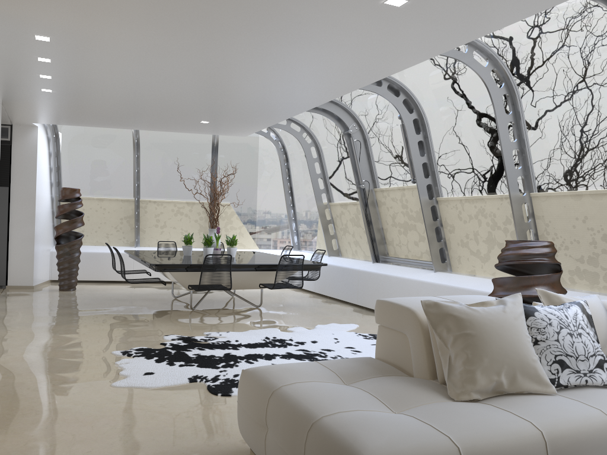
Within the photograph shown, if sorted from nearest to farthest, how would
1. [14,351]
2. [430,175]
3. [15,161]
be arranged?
1. [14,351]
2. [430,175]
3. [15,161]

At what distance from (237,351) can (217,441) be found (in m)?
2.18

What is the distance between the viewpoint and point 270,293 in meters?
9.85

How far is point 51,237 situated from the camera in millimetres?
10442

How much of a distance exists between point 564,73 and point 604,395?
3423 millimetres

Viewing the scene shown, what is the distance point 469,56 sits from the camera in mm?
5339

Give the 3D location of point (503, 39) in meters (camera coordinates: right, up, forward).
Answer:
(1.96, 1.84, 5.14)

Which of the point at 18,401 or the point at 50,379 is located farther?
the point at 50,379

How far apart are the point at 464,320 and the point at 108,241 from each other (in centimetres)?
960

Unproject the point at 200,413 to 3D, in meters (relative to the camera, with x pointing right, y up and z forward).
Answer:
(-0.70, -1.27, 3.57)

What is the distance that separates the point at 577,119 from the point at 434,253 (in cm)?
264

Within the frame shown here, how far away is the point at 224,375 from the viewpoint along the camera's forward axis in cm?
443

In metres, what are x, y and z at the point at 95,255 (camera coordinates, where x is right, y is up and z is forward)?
(-4.15, -0.55, 10.50)

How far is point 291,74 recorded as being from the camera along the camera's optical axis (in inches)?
220

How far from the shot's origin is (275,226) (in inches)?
457

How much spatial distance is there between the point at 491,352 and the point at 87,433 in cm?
240

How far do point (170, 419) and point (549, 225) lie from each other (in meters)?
4.27

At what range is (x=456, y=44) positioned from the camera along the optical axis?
4505 mm

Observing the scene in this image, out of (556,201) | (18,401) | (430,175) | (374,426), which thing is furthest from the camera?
(430,175)

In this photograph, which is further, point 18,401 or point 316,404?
point 18,401

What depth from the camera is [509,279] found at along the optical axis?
186 inches

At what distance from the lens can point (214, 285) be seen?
697 cm

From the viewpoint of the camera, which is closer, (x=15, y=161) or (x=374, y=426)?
(x=374, y=426)
